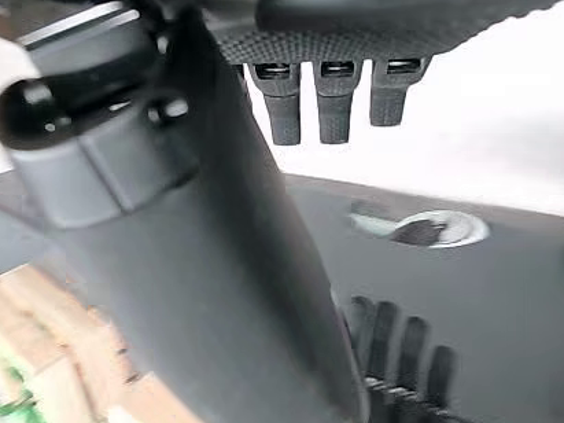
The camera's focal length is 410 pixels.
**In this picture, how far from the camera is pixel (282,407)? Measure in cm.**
around 9.3 cm

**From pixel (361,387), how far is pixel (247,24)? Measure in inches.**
around 4.2 in

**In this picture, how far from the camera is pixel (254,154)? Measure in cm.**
around 7.3 cm

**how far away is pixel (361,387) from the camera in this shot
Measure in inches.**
around 4.9 in

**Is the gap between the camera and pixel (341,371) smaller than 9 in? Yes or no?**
yes

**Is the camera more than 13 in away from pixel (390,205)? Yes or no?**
yes

